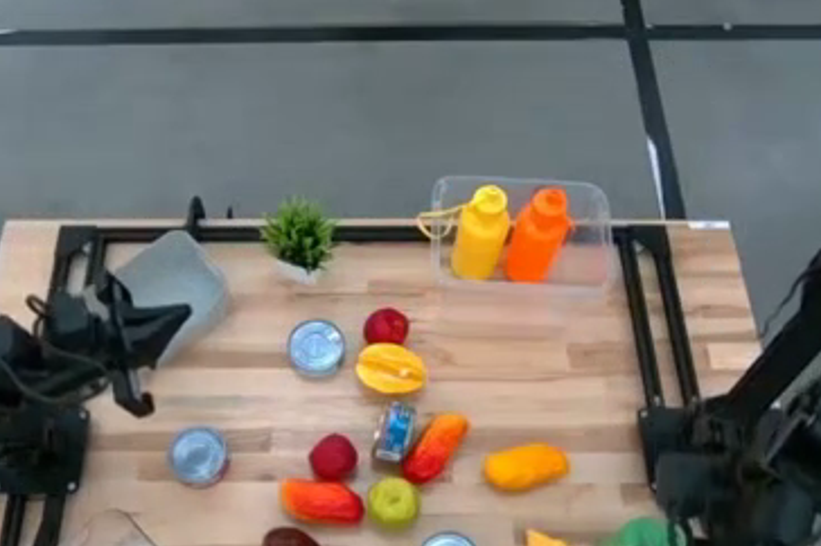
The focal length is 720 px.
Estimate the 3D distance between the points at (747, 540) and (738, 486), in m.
0.09
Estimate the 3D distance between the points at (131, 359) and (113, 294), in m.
0.10
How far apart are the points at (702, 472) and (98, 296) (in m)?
0.66
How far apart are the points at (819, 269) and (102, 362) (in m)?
0.76
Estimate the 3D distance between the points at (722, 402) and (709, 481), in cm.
24.8
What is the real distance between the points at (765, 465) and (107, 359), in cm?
64.2
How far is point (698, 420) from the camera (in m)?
0.75
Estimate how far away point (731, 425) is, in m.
0.74
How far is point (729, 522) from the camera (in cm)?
69.1
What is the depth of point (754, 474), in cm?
63.8
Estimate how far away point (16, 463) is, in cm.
94.2
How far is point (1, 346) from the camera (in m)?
0.72
